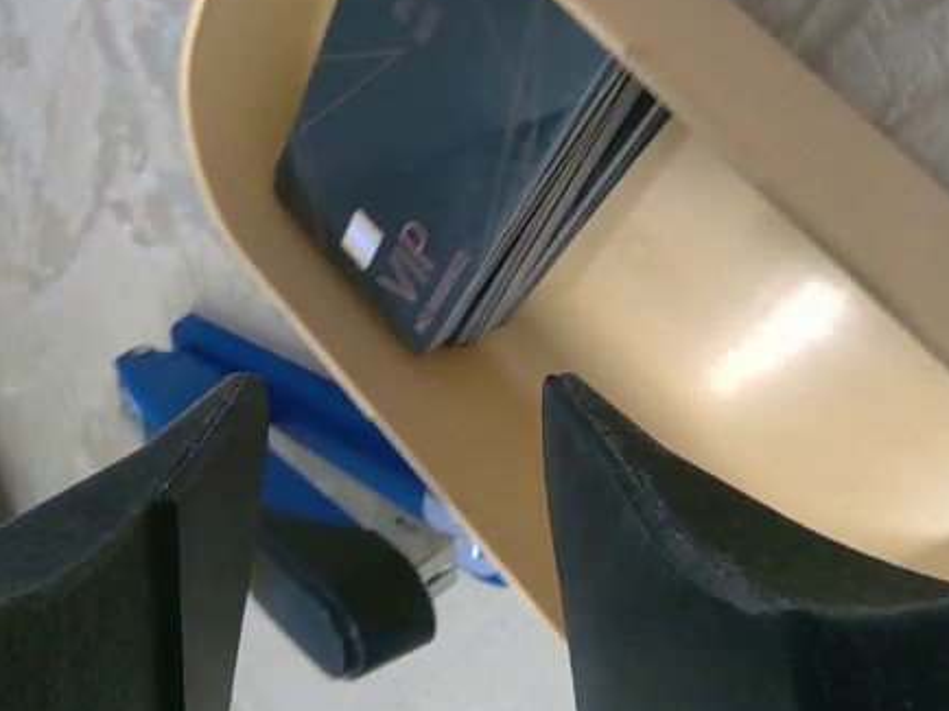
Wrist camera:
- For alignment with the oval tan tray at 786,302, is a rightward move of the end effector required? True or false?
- True.
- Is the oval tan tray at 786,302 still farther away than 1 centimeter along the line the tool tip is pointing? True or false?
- True.
